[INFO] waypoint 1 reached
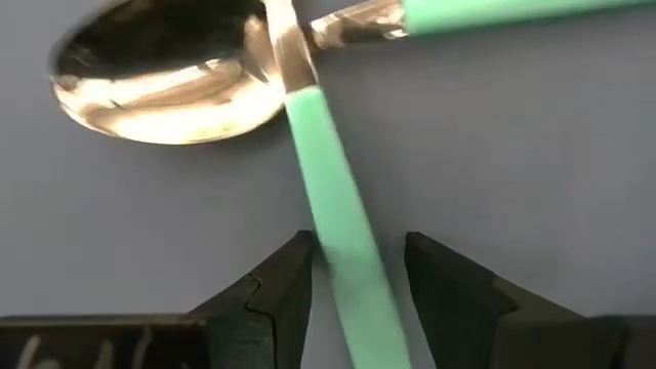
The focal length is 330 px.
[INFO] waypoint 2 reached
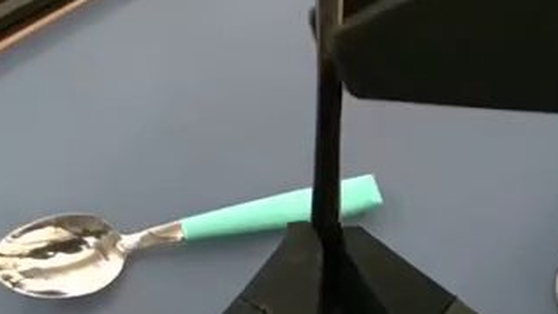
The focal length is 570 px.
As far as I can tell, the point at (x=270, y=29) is 35.3cm from the camera.
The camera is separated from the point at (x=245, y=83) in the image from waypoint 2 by 33.3cm.
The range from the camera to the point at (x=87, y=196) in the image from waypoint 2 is 28.3cm.
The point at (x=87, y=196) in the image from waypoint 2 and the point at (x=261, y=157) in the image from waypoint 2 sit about 9.4cm from each other.
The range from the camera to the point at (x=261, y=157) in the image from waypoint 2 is 31.7cm.
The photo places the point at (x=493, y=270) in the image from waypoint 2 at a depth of 32.9cm.
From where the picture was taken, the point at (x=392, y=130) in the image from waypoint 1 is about 9.7cm away.
